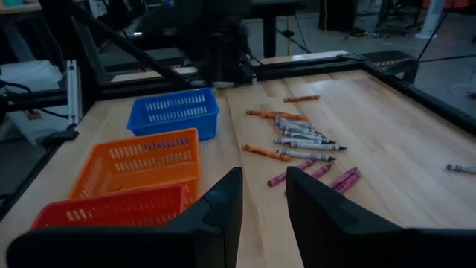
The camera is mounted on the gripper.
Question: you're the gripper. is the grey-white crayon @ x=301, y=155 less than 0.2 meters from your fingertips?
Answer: nope

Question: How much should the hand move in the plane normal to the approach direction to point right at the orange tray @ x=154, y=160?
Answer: left: 0.146 meters, then down: 0.115 meters

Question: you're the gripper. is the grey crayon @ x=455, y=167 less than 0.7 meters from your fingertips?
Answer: yep

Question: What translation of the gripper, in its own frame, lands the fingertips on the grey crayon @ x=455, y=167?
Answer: right: 0.293 meters, then down: 0.107 meters, then forward: 0.206 meters

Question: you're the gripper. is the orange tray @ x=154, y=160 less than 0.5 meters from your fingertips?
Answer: yep

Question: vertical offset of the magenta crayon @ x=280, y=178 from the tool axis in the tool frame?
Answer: down: 0.124 meters

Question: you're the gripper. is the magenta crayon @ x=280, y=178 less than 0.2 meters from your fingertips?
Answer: nope

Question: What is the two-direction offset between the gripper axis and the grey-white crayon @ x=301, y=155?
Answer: right: 0.085 meters, then down: 0.109 meters

